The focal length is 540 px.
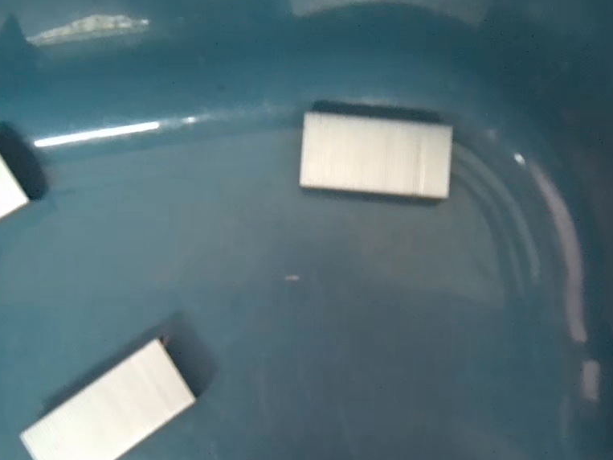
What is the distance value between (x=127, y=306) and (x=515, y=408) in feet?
0.23

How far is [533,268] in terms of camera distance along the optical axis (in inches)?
3.71

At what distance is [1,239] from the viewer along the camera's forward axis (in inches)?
3.90

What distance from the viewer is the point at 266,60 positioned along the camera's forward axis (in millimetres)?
93

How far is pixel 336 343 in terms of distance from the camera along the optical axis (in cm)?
9.5

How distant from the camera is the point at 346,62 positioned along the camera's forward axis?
9.3 centimetres

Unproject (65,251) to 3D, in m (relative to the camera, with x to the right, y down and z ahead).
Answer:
(-0.042, 0.004, 0.098)

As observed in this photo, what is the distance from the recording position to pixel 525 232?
0.10 meters

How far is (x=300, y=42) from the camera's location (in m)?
0.09

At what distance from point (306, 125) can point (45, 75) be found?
0.04 metres

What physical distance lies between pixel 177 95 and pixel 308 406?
5.6cm

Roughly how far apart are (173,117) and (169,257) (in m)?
0.02

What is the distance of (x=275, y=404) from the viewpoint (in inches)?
3.73

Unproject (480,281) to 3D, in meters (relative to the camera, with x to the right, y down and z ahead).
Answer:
(0.031, 0.009, 0.095)

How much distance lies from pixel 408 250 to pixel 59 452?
2.65 inches

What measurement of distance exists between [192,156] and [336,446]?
5.5 centimetres

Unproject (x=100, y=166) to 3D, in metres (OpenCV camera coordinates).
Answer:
(-0.036, -0.010, 0.099)

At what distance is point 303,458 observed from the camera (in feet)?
0.31
